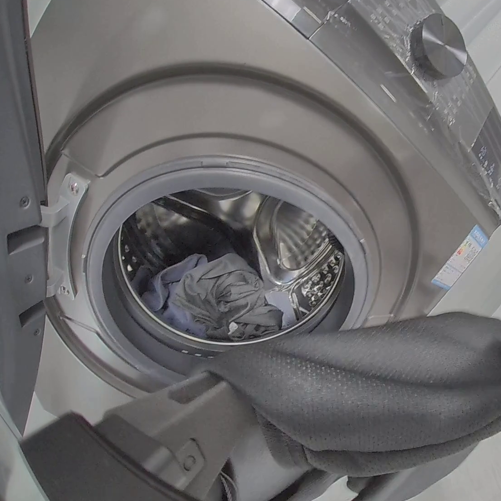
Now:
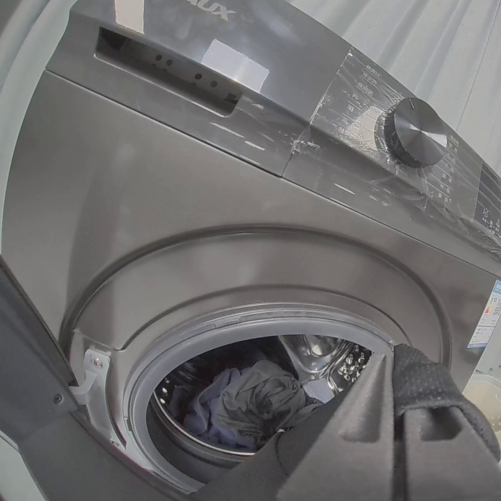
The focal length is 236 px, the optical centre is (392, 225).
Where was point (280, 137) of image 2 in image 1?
[318, 5]
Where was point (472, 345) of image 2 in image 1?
[436, 281]
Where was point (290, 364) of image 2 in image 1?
[258, 268]
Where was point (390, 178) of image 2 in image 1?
[404, 75]
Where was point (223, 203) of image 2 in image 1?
[249, 47]
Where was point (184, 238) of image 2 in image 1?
[202, 72]
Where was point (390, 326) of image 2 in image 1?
[365, 227]
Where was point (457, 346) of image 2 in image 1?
[420, 275]
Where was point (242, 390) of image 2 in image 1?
[205, 276]
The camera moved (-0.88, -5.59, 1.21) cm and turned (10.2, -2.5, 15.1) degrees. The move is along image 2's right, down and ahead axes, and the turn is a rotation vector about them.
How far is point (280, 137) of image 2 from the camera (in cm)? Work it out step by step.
In image 1: (318, 5)
Lens distortion: too large to triangulate
Depth ≈ 14.3 cm
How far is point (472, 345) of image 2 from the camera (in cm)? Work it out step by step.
In image 1: (436, 281)
Lens distortion: too large to triangulate
Depth ≈ 33.2 cm
